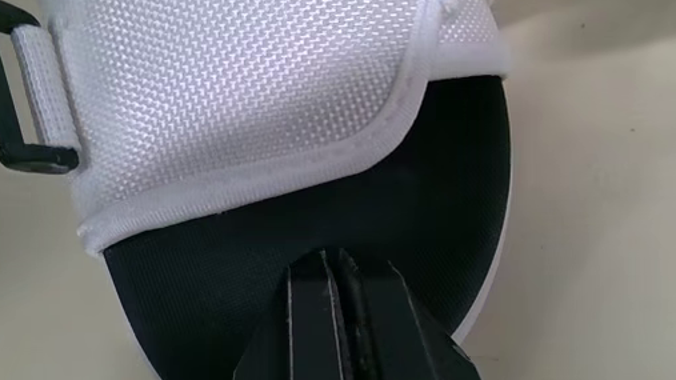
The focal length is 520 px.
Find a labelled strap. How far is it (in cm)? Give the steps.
Position in the image: (34, 42)
Endpoints: (28, 26), (61, 146)
Size in the image = sqrt((61 - 28)^2 + (146 - 26)^2) = 124 px
Real size: about 2.5 cm
Depth = focal length * real size / size in the image = 520 * 2.5 / 124 = 10.5 cm
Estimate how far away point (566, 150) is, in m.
0.119
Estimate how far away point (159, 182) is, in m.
0.096
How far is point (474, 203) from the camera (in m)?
0.101
